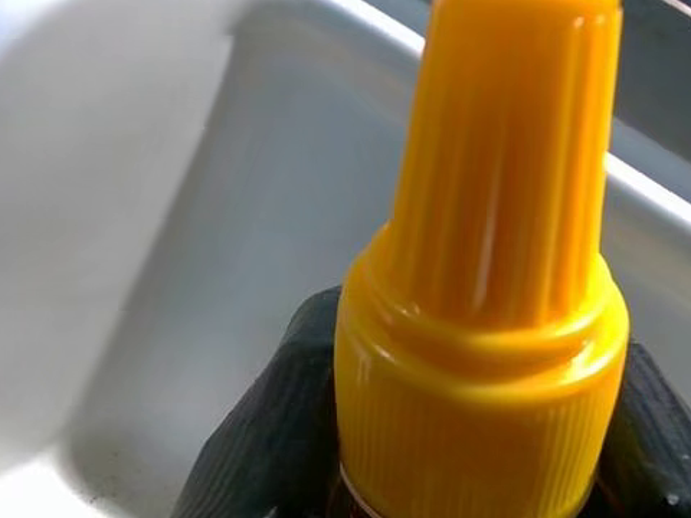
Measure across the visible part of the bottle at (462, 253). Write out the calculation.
Real size ≈ 2.5 cm
Opposite edges: (362, 253), (601, 253)
Size in the image = 601 - 362 = 239 px
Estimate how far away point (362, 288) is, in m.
0.06
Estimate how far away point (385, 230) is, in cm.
6.0
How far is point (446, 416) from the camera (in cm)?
5.5
